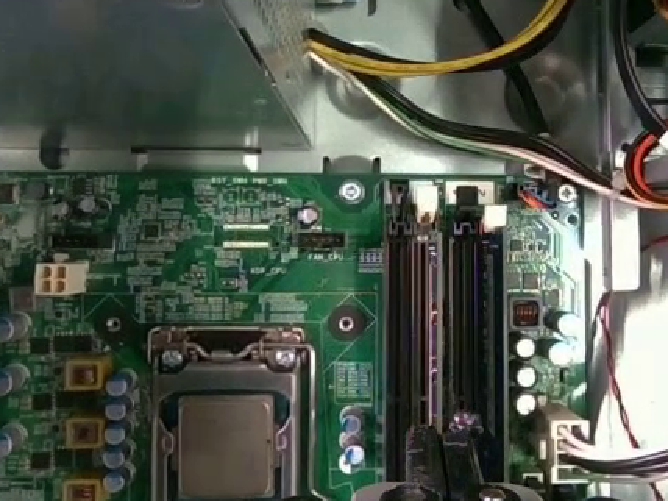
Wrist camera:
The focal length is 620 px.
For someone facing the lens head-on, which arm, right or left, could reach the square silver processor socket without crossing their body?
right
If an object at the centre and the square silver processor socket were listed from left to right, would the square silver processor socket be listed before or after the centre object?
before
